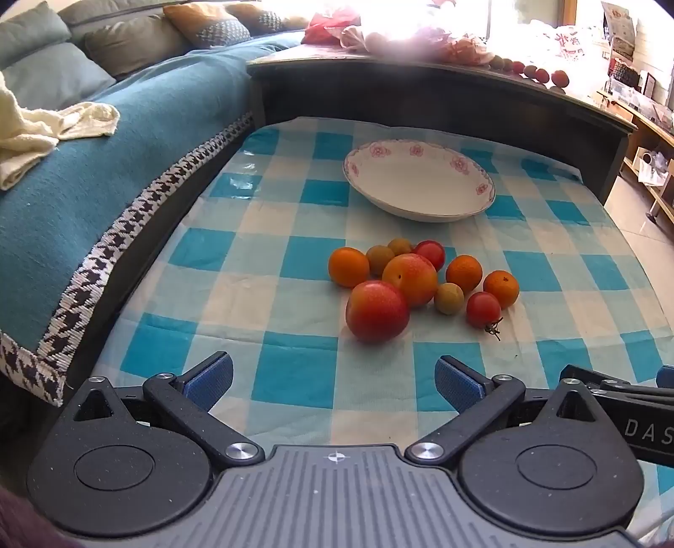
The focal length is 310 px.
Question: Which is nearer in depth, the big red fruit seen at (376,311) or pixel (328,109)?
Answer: big red fruit seen at (376,311)

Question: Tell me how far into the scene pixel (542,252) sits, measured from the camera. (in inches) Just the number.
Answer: 11.8

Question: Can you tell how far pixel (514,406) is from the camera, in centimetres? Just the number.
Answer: 7.7

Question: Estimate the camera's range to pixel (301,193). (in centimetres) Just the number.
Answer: 36.9

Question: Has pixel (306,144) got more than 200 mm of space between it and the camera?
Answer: yes

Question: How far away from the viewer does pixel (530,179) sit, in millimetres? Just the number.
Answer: 404

